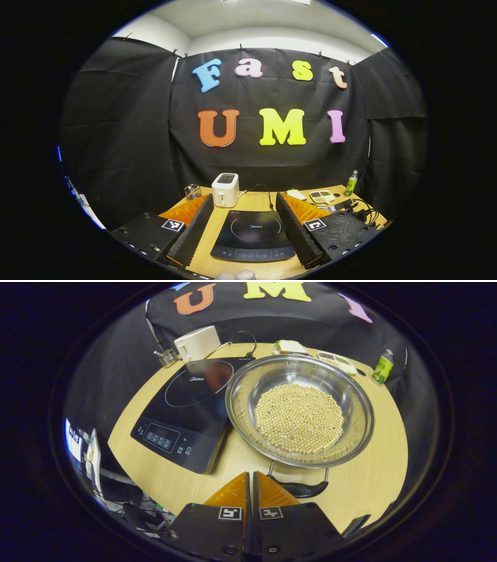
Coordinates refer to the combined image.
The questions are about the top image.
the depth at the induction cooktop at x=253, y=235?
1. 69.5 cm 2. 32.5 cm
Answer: 2
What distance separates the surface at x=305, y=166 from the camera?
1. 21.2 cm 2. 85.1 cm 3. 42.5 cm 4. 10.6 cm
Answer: 2
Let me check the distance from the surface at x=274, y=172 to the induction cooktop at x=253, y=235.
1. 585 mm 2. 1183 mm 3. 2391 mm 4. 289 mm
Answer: 1
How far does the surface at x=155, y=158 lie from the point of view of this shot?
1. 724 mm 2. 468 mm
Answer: 1
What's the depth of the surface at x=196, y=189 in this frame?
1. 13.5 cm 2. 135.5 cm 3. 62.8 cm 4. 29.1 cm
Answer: 3
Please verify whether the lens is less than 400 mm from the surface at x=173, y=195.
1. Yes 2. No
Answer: 2
